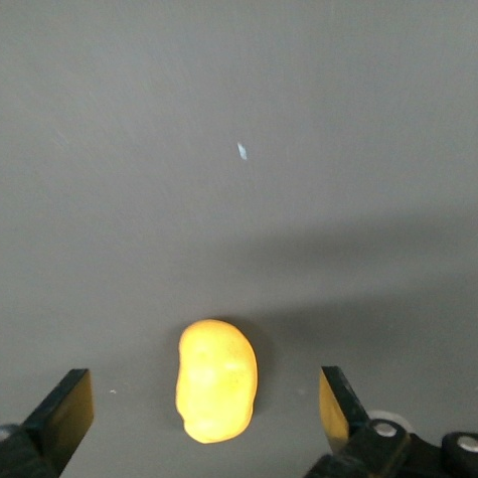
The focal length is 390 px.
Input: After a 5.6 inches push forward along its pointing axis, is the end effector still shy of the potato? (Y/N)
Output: N.
